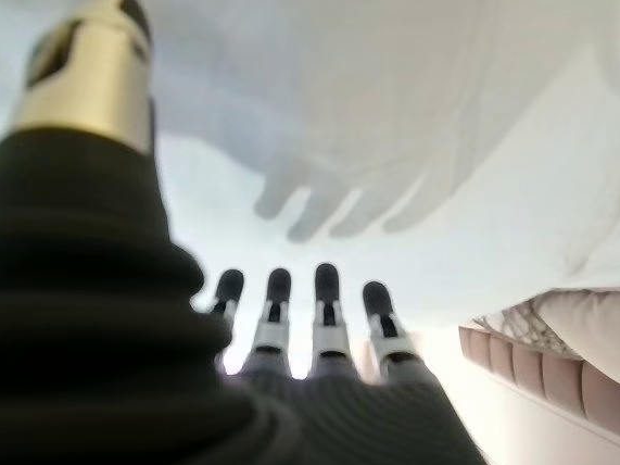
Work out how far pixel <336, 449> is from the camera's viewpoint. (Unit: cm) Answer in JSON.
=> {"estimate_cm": 5.6}
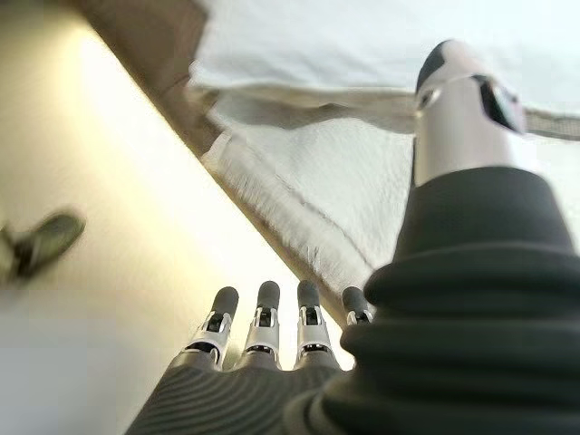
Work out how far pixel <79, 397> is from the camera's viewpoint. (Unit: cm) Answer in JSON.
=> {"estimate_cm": 46.2}
